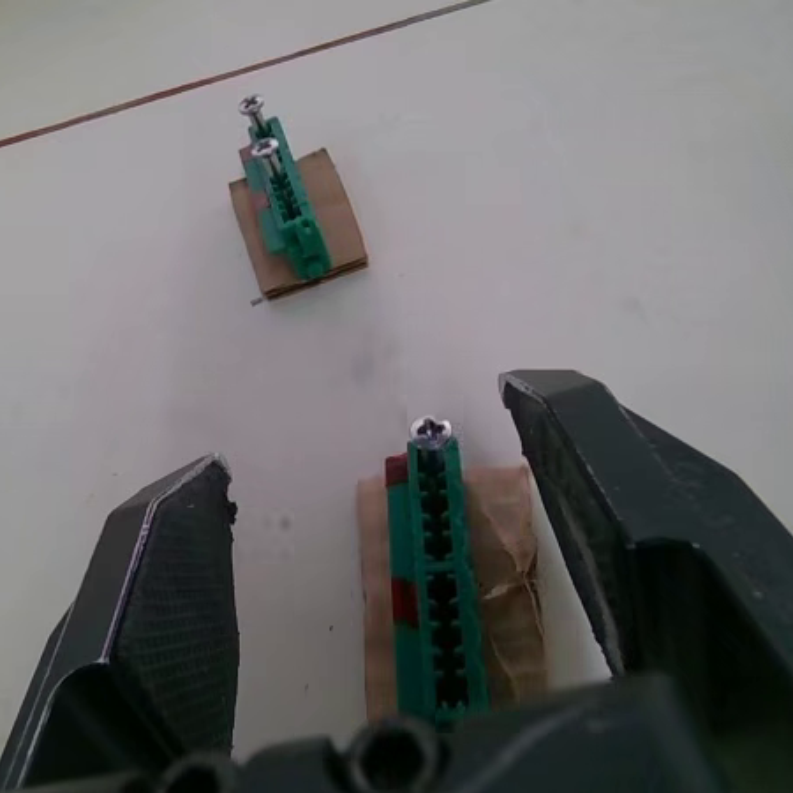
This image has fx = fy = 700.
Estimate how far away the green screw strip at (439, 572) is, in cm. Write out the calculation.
Actual size ~ 1.1 cm
Edge pixels: (391, 576), (474, 570)
Size in pixels = sqrt((474 - 391)**2 + (576 - 570)**2) = 83 px
Distance = focal length * actual size / size in pixels = 700 * 1.1 / 83 = 9.3 cm
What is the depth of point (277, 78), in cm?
17.4
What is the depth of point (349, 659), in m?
0.10
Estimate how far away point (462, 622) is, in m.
0.10
